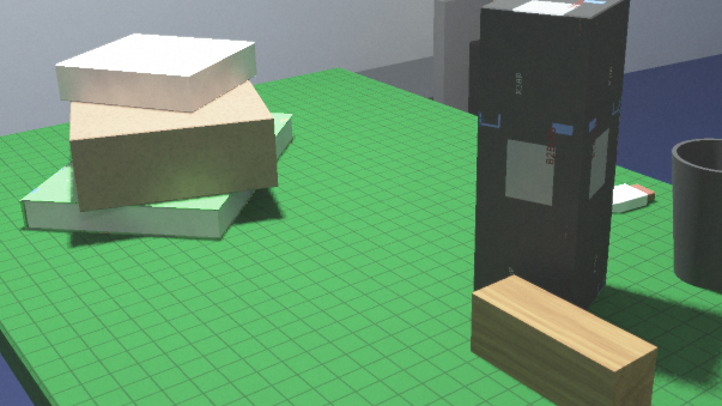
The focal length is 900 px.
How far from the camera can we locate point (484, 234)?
1.895 feet

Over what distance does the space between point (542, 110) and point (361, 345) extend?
7.19 inches

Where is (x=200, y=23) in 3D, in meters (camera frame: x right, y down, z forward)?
(-0.510, -0.571, 2.856)

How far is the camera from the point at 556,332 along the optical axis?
496 millimetres

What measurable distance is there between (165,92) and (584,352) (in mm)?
410

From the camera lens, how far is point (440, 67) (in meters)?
2.394

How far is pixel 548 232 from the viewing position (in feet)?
1.810

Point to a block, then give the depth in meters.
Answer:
(564, 353), 0.487 meters

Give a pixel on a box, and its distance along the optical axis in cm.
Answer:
[157, 72], 72.6 cm

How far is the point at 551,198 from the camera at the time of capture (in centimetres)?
54.2

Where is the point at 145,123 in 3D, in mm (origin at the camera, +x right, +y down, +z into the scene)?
(-168, -62, 706)

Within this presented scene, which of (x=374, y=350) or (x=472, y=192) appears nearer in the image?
(x=374, y=350)

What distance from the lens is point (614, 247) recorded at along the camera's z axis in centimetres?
67.9

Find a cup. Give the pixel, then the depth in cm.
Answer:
(717, 208), 58.6 cm

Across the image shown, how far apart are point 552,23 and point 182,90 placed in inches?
13.16

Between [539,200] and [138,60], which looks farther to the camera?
[138,60]

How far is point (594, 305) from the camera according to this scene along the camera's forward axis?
0.601 metres

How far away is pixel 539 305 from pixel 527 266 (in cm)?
5.0

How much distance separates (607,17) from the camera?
20.23 inches
